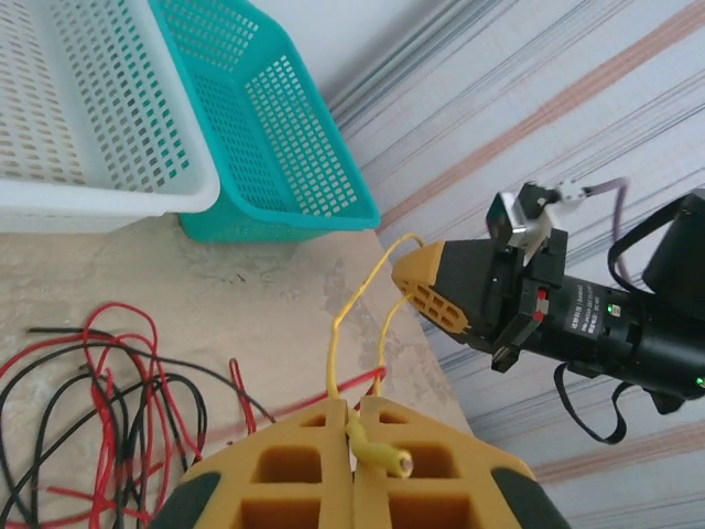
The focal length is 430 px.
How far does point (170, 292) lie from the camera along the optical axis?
388 millimetres

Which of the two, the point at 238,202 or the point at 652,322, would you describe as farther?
the point at 238,202

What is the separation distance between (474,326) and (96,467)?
0.263 meters

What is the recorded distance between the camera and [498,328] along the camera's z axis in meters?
0.272

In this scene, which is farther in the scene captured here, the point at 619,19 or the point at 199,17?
the point at 619,19

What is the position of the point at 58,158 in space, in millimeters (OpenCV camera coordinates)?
(-244, -87, 359)

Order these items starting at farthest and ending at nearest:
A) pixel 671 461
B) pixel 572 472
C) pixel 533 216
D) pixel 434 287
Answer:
pixel 572 472, pixel 671 461, pixel 533 216, pixel 434 287

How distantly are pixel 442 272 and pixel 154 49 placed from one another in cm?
31.5

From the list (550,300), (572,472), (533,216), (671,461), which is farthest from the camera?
(572,472)

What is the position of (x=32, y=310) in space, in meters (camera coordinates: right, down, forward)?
(-0.219, 0.034, 0.295)

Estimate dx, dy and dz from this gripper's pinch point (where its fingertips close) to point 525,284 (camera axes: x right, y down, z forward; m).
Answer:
(0.102, -0.021, 0.154)

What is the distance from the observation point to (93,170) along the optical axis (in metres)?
0.378

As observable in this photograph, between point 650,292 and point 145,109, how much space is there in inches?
16.10

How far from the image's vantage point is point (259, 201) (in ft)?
1.821

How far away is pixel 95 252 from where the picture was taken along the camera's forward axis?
35.1 centimetres

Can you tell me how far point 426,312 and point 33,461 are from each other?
263mm

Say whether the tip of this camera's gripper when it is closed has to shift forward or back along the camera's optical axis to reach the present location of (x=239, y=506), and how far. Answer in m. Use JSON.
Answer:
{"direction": "back", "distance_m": 0.036}

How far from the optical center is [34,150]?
1.133ft

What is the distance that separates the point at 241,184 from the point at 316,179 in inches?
4.24

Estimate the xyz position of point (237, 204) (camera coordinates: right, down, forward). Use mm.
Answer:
(-91, -47, 352)

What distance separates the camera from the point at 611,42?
649 mm

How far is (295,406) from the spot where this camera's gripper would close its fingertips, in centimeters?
36.7

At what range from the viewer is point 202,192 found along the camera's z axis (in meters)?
0.327

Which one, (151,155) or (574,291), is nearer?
(574,291)

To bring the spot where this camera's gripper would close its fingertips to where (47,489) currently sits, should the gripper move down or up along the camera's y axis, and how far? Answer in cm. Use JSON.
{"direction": "down", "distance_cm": 10.2}

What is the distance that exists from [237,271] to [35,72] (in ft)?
0.843

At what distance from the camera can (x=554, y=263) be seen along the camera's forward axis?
25.4 centimetres
